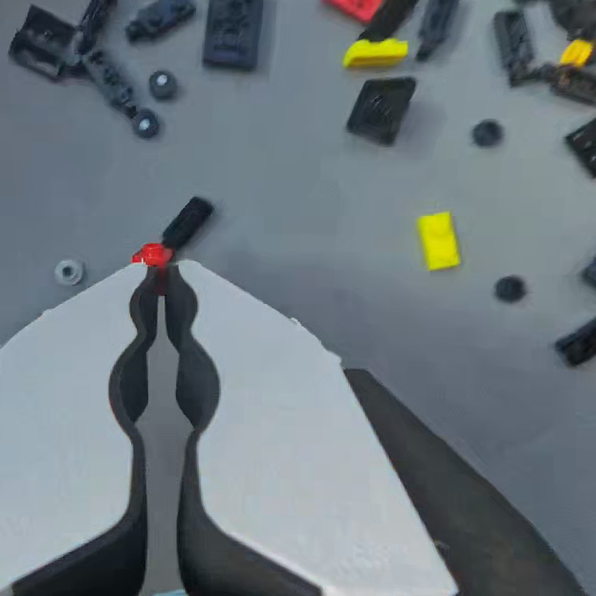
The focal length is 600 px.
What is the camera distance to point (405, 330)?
0.632 ft

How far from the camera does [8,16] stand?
167mm

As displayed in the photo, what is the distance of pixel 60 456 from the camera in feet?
0.241

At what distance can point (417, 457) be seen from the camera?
0.279 feet

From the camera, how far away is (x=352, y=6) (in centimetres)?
18.9

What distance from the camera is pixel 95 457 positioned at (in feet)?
0.243
